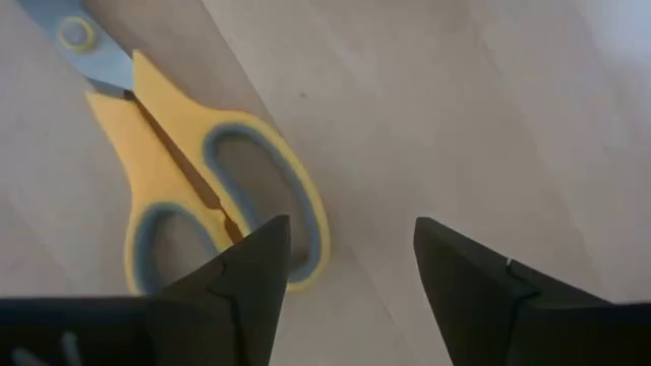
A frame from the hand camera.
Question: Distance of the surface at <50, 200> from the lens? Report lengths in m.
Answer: 0.118 m

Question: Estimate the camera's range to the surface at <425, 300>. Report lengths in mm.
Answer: 140 mm

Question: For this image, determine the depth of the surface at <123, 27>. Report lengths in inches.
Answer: 4.7 in

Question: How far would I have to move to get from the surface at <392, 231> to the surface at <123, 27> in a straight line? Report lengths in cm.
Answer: 12.8 cm

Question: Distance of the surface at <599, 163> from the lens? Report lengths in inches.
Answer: 5.9 in

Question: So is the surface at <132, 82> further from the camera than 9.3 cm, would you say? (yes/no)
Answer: yes

